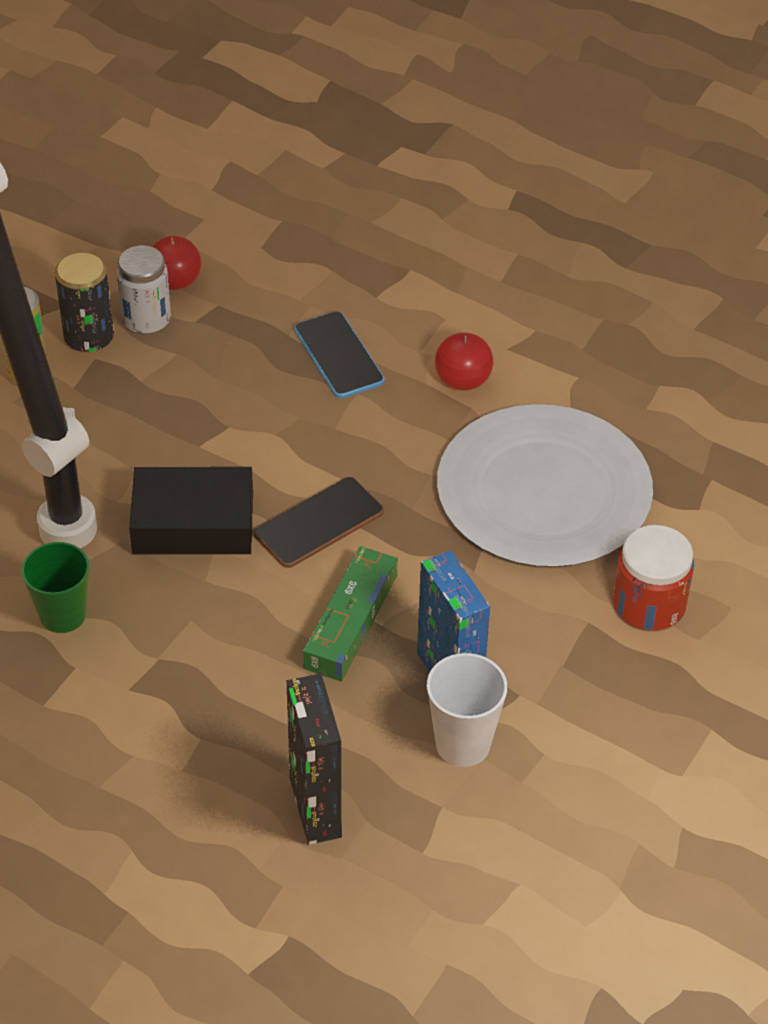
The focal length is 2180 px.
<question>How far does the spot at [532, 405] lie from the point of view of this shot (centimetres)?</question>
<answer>about 278 centimeters</answer>
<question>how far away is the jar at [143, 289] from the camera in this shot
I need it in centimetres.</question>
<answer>about 281 centimeters</answer>
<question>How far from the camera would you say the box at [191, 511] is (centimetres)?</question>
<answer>about 261 centimeters</answer>
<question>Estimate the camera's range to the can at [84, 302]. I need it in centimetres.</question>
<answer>about 278 centimeters</answer>
